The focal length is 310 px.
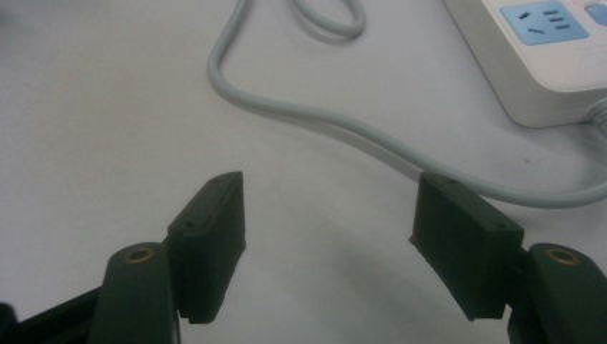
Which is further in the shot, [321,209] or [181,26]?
[181,26]

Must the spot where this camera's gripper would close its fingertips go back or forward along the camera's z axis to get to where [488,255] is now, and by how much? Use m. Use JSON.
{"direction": "back", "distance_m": 0.044}

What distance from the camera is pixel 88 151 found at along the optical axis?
0.189m

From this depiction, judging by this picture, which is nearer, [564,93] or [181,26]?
[564,93]

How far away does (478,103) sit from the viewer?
181mm

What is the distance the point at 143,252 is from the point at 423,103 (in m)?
0.170

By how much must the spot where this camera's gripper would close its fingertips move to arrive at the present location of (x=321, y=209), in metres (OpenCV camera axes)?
(0.001, 0.010, 0.045)

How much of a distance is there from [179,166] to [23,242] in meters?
0.087

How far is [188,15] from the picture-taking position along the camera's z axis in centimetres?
25.0

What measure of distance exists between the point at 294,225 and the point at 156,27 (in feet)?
0.661

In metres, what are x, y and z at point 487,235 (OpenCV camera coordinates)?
(0.041, 0.014, 0.068)

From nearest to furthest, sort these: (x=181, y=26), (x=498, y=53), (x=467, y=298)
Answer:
(x=467, y=298) < (x=498, y=53) < (x=181, y=26)

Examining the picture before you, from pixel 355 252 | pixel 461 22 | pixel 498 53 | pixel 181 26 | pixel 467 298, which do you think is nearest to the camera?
pixel 467 298

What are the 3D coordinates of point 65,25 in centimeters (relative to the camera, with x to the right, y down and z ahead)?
(-19.7, -12.3, 25.6)

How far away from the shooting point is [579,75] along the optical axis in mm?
148

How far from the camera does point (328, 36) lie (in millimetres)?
223

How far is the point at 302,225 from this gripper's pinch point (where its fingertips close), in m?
0.046

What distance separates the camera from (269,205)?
0.161 metres

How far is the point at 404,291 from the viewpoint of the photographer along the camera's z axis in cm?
13.5

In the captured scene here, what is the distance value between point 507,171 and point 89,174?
0.756 ft

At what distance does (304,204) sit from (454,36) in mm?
159

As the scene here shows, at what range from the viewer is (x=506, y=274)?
6.9 cm

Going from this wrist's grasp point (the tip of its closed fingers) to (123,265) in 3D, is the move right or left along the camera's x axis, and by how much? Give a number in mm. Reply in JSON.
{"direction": "left", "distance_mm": 45}

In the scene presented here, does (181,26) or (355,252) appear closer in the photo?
(355,252)

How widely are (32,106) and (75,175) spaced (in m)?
0.077

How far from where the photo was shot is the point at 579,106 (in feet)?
0.497

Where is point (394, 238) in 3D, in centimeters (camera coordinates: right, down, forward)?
(4.4, 3.1, 14.7)
